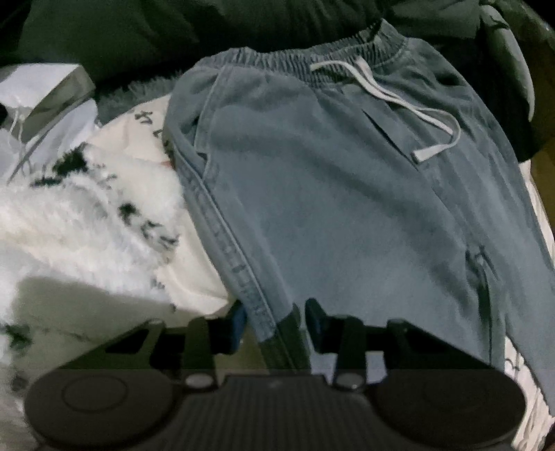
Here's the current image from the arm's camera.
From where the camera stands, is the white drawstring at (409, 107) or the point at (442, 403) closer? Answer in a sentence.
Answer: Comparing the white drawstring at (409, 107) with the point at (442, 403), the nearer to the camera is the point at (442, 403).
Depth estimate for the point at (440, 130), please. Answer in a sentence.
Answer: The estimated depth of the point at (440, 130) from the camera is 0.256 m.
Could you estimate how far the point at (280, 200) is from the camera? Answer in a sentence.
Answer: The point at (280, 200) appears at a camera distance of 0.193 m.
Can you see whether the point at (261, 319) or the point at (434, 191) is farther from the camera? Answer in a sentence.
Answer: Between the point at (261, 319) and the point at (434, 191), the greater distance from the camera belongs to the point at (434, 191).
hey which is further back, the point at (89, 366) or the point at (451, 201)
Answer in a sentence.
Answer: Comparing how far the point at (89, 366) and the point at (451, 201) are from the camera, the farther is the point at (451, 201).
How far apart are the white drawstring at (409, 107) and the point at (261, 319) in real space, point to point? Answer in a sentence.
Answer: Measured in 3D, the distance from the white drawstring at (409, 107) to the point at (261, 319) is 0.304 m.
